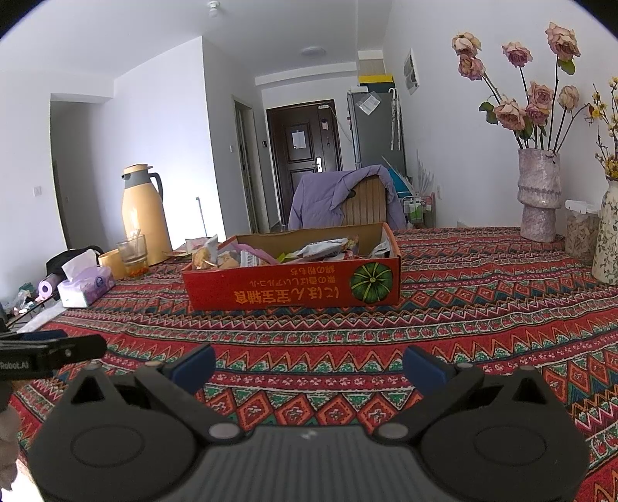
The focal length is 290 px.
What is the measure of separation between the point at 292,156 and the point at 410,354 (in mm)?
5016

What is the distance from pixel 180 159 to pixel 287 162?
7.710 ft

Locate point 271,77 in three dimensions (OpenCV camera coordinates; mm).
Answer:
(-630, -3322, 3846)

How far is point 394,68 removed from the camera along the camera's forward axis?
2404 mm

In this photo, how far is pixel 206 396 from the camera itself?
25.7 cm

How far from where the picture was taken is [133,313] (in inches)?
18.26

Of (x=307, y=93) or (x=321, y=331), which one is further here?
(x=307, y=93)

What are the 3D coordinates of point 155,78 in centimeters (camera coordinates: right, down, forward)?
(-176.8, -230.2, 232.2)

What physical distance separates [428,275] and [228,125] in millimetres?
3358

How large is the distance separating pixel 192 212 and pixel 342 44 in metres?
2.94

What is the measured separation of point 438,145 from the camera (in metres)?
1.68

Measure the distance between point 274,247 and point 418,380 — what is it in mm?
541

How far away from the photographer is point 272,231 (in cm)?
450.6

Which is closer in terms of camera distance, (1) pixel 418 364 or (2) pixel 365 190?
(1) pixel 418 364

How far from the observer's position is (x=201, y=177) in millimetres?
2751

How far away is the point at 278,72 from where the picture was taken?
3776 millimetres

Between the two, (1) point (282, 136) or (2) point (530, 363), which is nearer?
(2) point (530, 363)

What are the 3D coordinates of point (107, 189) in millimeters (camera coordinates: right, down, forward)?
(-2592, -1160, 2883)

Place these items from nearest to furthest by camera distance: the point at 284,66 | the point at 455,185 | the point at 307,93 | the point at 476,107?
the point at 476,107
the point at 455,185
the point at 284,66
the point at 307,93

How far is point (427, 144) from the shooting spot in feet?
6.33

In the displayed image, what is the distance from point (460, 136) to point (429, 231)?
971mm

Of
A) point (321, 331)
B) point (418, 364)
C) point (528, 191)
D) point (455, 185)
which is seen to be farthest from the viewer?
point (455, 185)

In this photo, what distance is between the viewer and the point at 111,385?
0.06 metres
